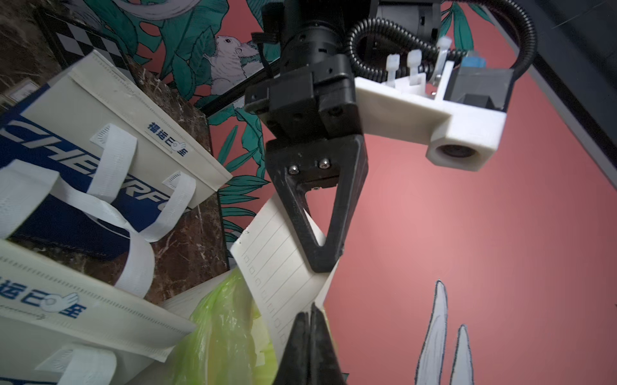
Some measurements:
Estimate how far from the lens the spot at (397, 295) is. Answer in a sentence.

I'd say 21.3 inches.

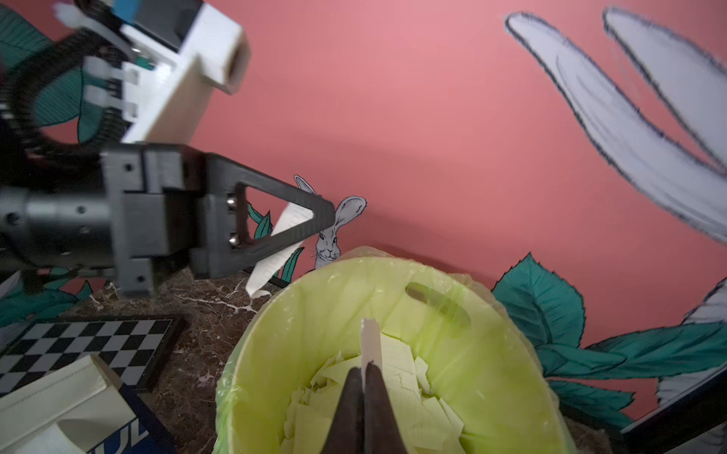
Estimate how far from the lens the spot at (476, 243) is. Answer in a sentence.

I'd say 17.6 inches.

